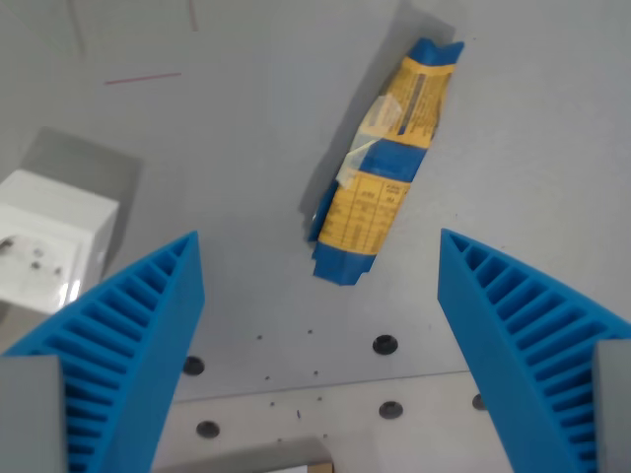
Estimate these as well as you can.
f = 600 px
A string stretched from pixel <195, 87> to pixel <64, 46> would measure 2.9 inches.
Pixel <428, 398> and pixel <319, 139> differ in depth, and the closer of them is pixel <319, 139>.
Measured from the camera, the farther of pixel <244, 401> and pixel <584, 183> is pixel <244, 401>.
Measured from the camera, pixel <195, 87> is 13.6 inches away.
